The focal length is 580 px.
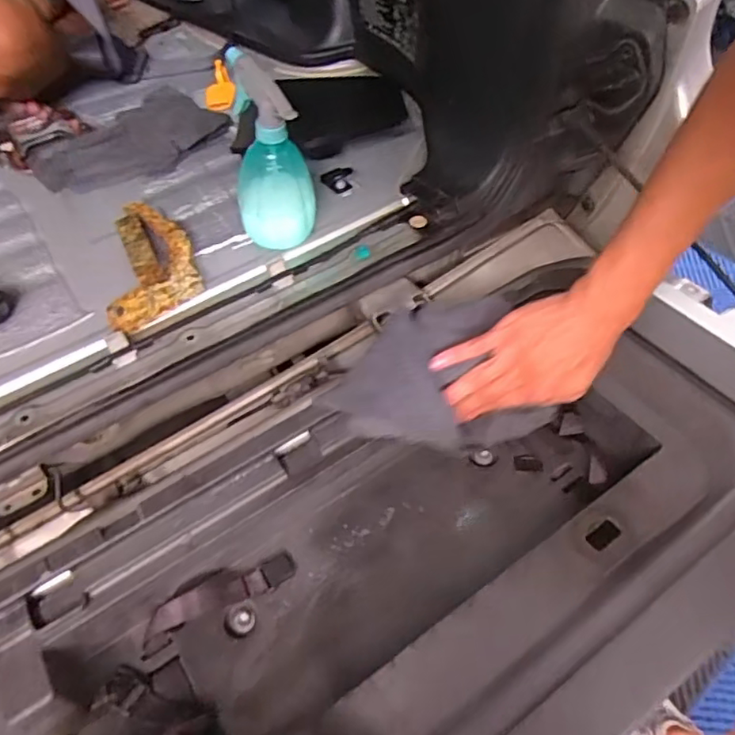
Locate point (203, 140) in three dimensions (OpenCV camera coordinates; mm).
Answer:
(-223, -308, 791)

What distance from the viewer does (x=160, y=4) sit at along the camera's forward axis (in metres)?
1.063

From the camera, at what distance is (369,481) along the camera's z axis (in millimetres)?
546

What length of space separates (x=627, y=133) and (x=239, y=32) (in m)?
0.643

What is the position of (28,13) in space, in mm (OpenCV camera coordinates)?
(-386, -403, 664)

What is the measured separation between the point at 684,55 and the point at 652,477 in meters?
0.394

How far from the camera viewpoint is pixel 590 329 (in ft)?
1.632

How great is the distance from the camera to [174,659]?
46.2cm

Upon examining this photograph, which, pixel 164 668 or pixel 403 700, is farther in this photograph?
pixel 164 668

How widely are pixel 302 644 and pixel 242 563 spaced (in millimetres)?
87

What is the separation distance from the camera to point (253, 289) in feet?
2.098

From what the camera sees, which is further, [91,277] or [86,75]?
[86,75]

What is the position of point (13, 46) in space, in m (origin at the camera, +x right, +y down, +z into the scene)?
(-0.404, -0.366, 0.665)

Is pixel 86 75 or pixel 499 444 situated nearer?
pixel 499 444

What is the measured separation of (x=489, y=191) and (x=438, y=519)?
384 mm

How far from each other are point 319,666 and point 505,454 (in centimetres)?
25.2

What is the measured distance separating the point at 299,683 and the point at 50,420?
12.56 inches

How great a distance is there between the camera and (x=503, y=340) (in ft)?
1.686

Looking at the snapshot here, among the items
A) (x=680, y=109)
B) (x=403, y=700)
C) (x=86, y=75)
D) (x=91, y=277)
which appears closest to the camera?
(x=403, y=700)

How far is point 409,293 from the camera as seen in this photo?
0.665m

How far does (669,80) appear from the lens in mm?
571

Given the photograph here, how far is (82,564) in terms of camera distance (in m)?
0.445

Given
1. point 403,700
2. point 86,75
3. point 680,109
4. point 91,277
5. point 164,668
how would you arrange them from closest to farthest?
1. point 403,700
2. point 164,668
3. point 680,109
4. point 91,277
5. point 86,75
